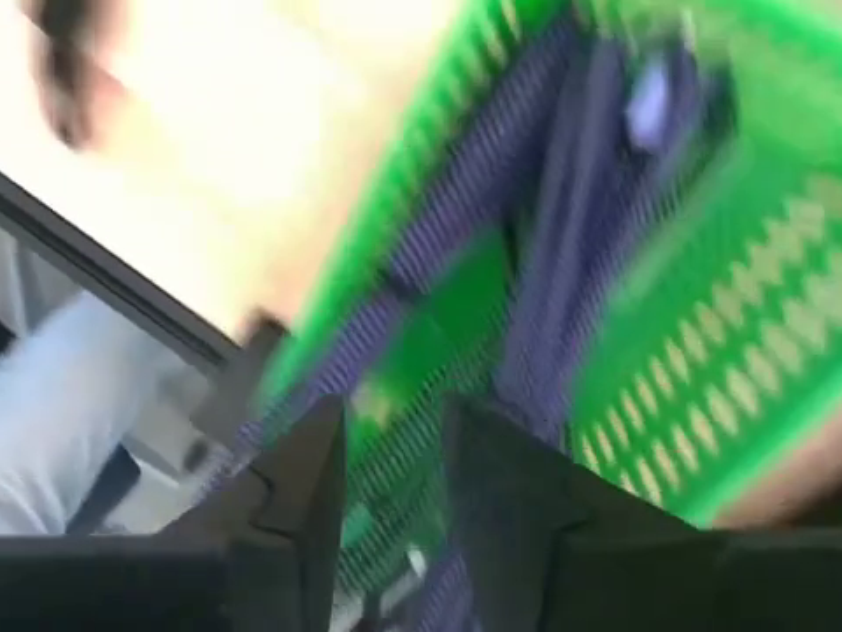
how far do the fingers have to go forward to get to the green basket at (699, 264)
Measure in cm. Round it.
The green basket at (699, 264): 7 cm.
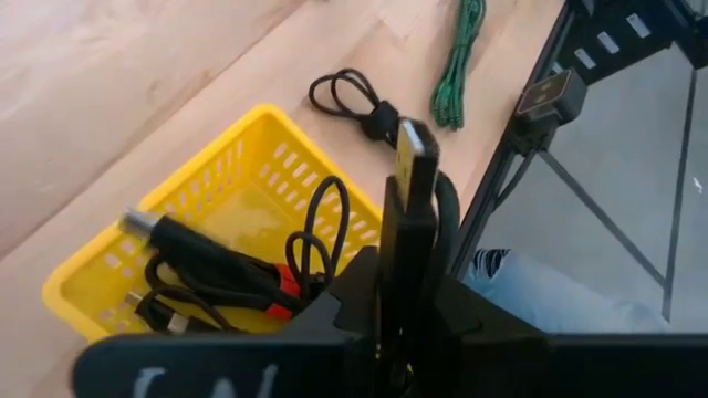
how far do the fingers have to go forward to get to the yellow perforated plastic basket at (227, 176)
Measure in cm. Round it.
The yellow perforated plastic basket at (227, 176): 8 cm.
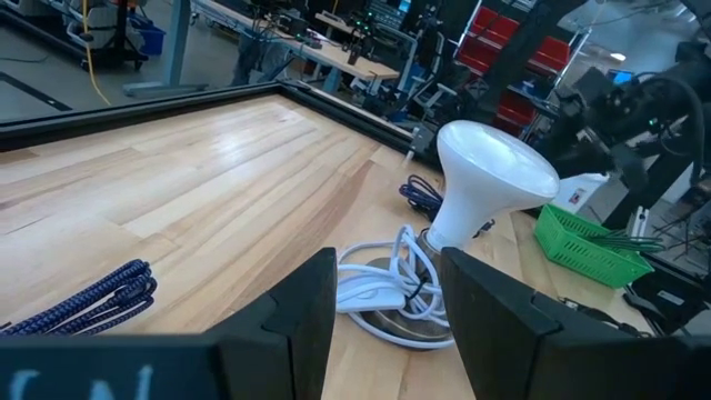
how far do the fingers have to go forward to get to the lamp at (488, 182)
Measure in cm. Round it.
The lamp at (488, 182): 13 cm.
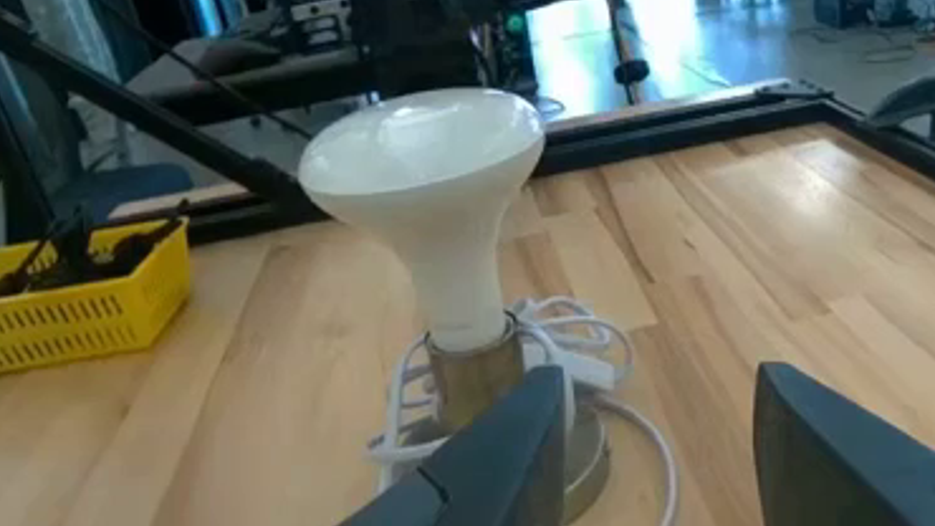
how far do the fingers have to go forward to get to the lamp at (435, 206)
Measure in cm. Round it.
The lamp at (435, 206): 18 cm.
